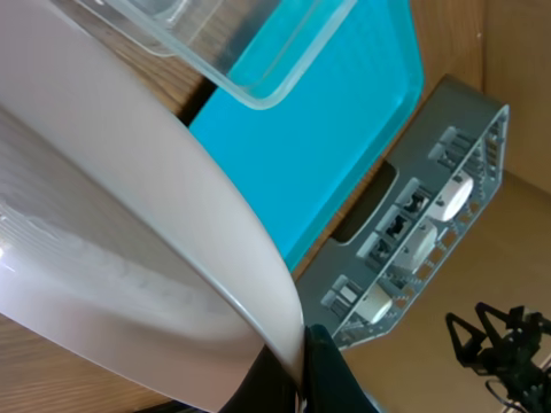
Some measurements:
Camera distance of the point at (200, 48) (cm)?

Its depth is about 26.3 cm.

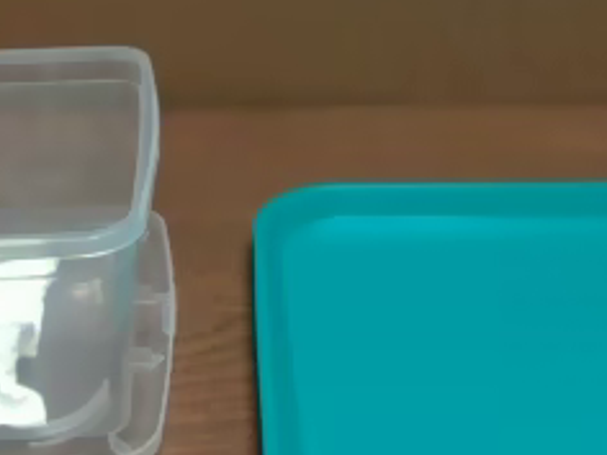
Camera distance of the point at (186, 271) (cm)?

Its depth is about 42.8 cm.

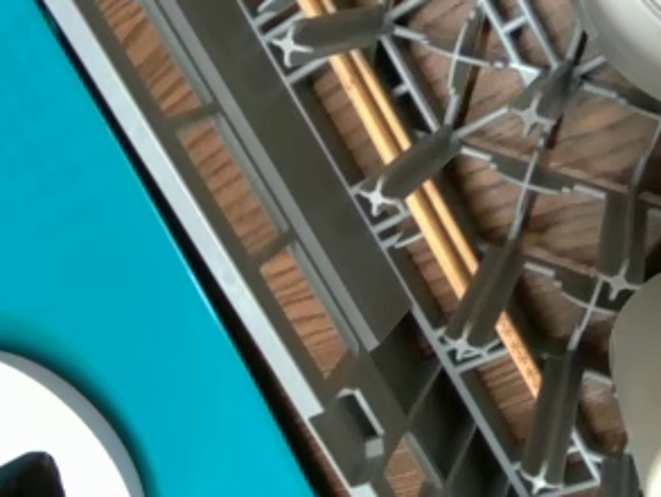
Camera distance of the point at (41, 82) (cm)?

Its depth is about 37.1 cm.

